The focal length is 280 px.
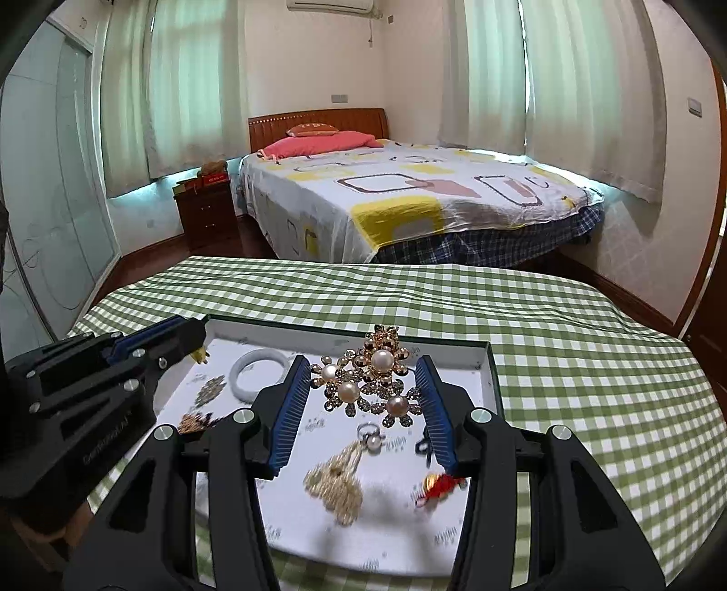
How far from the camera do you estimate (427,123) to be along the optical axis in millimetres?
2061

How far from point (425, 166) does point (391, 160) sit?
0.889ft

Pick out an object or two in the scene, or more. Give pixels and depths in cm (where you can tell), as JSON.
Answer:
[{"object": "small red tassel charm", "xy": [442, 484], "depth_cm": 16.2}, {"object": "shallow white tray", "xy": [486, 363], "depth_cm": 25.1}, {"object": "white bangle", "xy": [259, 369]}, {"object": "green-checked tablecloth", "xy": [567, 328], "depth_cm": 30.0}]

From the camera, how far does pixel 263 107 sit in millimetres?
1968

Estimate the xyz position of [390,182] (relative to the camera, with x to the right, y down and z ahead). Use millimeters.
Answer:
(75, -307, 736)

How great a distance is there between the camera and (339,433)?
220 mm

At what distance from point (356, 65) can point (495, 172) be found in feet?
7.117

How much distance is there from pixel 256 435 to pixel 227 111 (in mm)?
2525

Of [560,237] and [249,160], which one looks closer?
[560,237]

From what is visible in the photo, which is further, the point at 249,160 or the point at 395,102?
the point at 395,102

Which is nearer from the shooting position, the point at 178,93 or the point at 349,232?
the point at 349,232

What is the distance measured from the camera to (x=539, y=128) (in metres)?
1.177

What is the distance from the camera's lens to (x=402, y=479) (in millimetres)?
181

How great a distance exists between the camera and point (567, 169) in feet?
3.664

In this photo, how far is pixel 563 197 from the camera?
931 mm

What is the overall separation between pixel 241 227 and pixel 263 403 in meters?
2.439

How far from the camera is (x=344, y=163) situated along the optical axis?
123.7cm

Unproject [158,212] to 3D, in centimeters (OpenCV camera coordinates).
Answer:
(-179.3, -70.1, 189.1)
